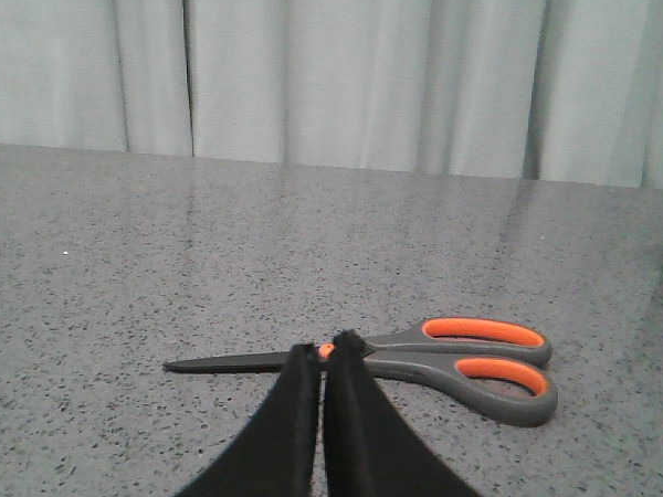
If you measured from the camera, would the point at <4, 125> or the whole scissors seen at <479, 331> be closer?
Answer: the whole scissors seen at <479, 331>
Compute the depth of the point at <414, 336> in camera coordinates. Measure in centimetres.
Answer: ~29.8 cm
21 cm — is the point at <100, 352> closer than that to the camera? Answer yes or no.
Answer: no
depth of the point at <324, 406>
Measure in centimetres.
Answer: ~10.9 cm
